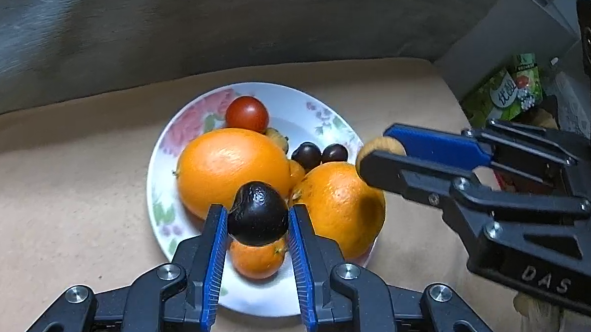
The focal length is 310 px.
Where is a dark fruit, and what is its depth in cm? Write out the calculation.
Location: (257, 216)
Opposite edges: (257, 181), (257, 246)
Size in pixels = 246 - 181 = 65 px
True size: about 2.6 cm
Distance from the camera = focal length * true size / size in pixels = 310 * 2.6 / 65 = 12.4 cm
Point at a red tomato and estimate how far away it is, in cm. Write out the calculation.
Location: (246, 112)
Opposite edges: (227, 109), (268, 116)
Size in pixels = sqrt((268 - 227)^2 + (116 - 109)^2) = 42 px
True size: about 3.1 cm
Distance from the camera = focal length * true size / size in pixels = 310 * 3.1 / 42 = 22.9 cm
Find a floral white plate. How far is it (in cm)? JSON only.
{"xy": [298, 115], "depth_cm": 26.3}
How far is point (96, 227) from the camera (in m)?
0.193
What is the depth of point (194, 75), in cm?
25.6
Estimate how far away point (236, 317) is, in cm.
19.0
